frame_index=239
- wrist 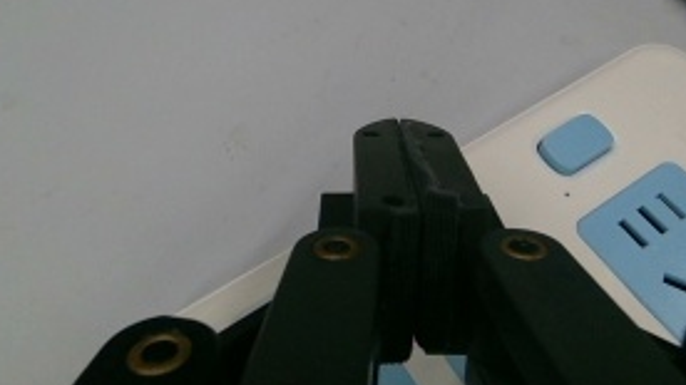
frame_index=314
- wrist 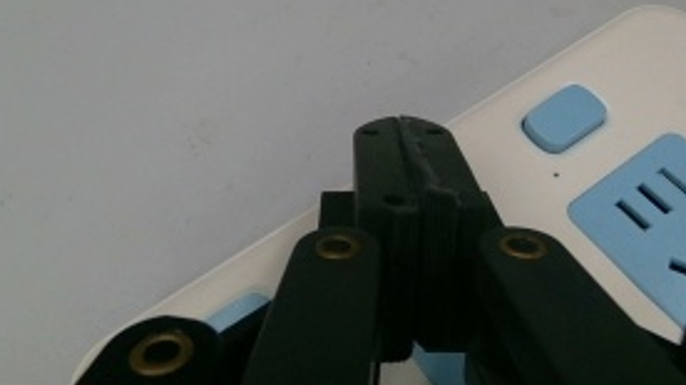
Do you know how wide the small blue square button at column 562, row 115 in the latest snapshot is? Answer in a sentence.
The physical width of the small blue square button at column 562, row 115 in the latest snapshot comes out to 0.5 in.

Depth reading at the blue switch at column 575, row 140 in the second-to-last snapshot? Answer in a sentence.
The camera is separated from the blue switch at column 575, row 140 in the second-to-last snapshot by 5.1 in.

